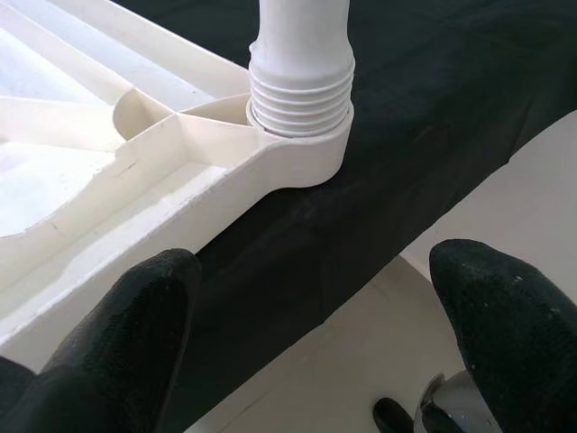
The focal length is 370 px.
(1) i need the depth for pixel x=251, y=221
Solution: ~21.5 centimeters
(2) What's the distance to pixel x=261, y=144 from the camera position?
Solution: ~19.6 centimeters
(3) How much distance separates the camera from pixel x=236, y=175?
Solution: ~18.6 centimeters
(4) camera to pixel x=470, y=283 longer than camera to pixel x=432, y=63?
Solution: no
(5) Let me check the distance from pixel x=251, y=221 to pixel x=432, y=63.
Solution: ~22.0 centimeters
(6) How far away from the viewer does pixel x=41, y=72 sit?
Solution: ~29.9 centimeters
(7) For this image, determine the depth of pixel x=394, y=123.
Solution: ~26.8 centimeters
